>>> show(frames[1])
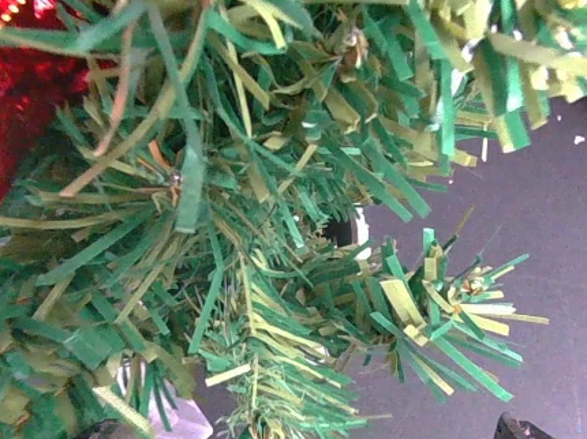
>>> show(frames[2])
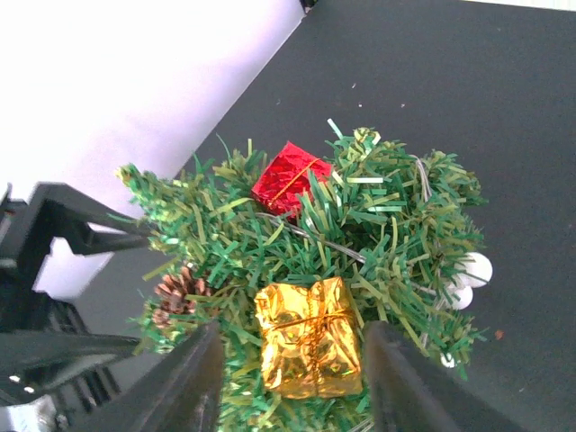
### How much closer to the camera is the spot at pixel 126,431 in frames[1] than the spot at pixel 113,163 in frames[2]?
47.6 cm

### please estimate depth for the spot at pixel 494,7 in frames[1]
6.4 cm

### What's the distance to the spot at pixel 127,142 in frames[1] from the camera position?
6.7 cm

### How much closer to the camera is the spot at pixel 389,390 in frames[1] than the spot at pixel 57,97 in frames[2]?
21.6 cm

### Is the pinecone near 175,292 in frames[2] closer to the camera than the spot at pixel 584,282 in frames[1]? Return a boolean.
true

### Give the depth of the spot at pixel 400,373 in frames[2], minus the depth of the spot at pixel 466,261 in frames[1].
-21.6 cm

